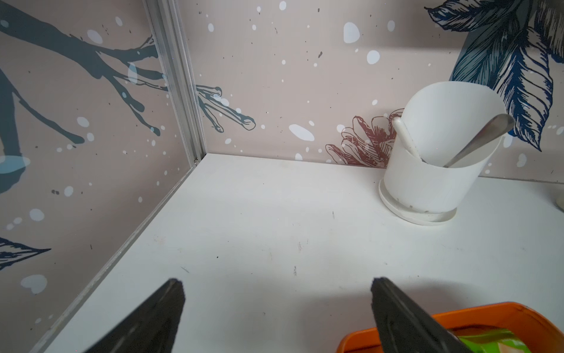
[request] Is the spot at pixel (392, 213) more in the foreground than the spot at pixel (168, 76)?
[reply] yep
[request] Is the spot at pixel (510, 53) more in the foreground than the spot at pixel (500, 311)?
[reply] nope
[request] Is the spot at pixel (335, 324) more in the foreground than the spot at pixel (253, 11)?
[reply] yep
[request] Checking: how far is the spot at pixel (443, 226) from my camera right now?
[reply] 32.0 cm
